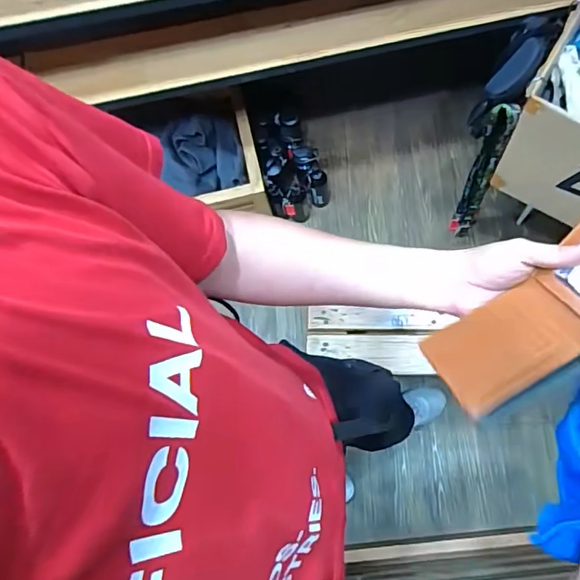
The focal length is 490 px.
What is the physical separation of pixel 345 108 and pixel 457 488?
1.348m

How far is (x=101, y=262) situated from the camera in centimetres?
25.7

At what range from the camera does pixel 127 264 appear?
0.896 feet

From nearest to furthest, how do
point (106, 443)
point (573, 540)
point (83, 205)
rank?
point (106, 443), point (83, 205), point (573, 540)

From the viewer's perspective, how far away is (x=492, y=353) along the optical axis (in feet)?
1.188

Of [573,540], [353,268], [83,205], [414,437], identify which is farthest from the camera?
[414,437]

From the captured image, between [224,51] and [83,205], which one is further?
[224,51]

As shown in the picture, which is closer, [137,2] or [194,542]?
[194,542]

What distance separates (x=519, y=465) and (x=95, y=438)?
1.372 m

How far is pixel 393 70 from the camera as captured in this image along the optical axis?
1.650 meters

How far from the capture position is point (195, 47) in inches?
45.64

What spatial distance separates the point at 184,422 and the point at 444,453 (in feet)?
4.261

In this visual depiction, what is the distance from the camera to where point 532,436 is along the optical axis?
130.6 centimetres

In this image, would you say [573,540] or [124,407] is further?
[573,540]

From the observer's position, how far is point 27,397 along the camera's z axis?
0.689 feet

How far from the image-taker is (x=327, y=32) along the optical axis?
3.721 feet

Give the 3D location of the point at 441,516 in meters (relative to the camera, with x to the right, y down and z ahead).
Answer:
(0.434, 0.624, 1.346)

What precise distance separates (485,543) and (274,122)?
4.507ft

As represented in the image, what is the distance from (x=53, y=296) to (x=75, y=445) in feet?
0.209

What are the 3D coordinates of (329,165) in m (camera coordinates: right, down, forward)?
(0.157, -0.445, 1.712)

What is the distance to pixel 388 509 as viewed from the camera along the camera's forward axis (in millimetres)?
1394

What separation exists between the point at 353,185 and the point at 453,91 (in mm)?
509

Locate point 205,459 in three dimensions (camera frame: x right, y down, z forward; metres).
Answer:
(-0.043, 0.093, 0.291)
